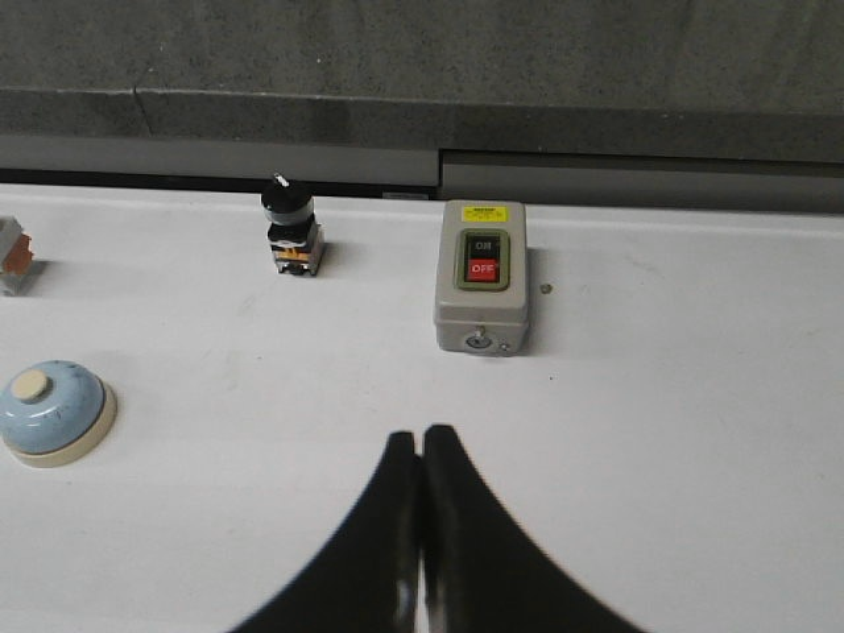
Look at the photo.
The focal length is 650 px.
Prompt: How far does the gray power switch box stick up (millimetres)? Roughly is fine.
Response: 53 millimeters

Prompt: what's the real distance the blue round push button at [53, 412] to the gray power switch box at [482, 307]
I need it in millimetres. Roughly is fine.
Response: 254 millimeters

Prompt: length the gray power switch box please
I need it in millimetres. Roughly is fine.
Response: 107 millimeters

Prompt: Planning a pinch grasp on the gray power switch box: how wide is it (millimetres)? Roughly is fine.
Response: 56 millimeters

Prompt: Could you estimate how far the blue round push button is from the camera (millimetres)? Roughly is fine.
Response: 372 millimeters

